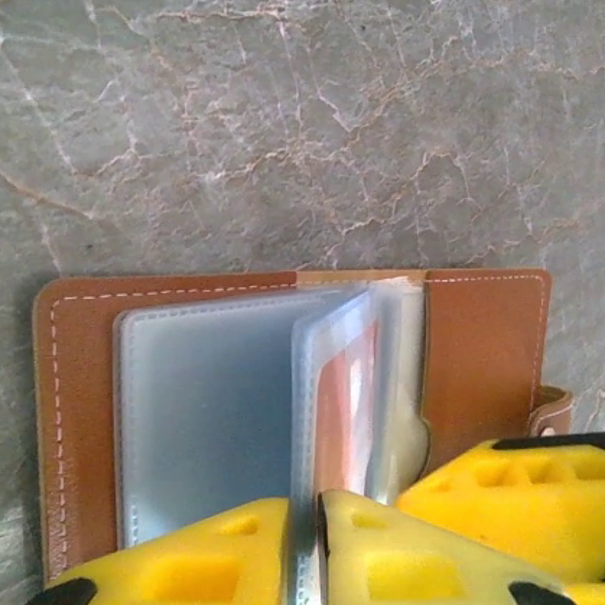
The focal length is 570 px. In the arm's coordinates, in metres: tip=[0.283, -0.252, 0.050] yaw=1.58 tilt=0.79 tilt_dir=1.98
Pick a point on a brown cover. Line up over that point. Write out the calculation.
Brown cover: pixel (485, 314)
Spot straight below the gripper: (205, 465)
Gap right in the image ≈ 0.097 m
Gap up in the image ≈ 0.019 m
Image right, in the arm's axes = (cos(yaw), sin(yaw)) = (cos(1.58), sin(1.58)) = (-0.009, 1.000)
Image up, in the arm's axes = (-sin(yaw), cos(yaw)) = (-1.000, -0.009)
Move = gap right · image right + gap up · image up = 0.097 · (-0.009, 1.000) + 0.019 · (-1.000, -0.009) = (-0.020, 0.097) m
Target = tip + move = (0.283, -0.252) + (-0.020, 0.097) = (0.263, -0.155) m
Distance to move = √((-0.020)² + 0.097²) = 0.099 m
Lined up before the move (within 0.02 m)? 0.099 ≥ 0.02, so no
